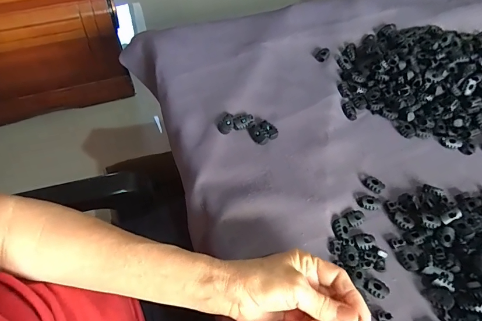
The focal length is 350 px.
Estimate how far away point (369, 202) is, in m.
0.39
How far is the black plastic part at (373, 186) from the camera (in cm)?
40.6
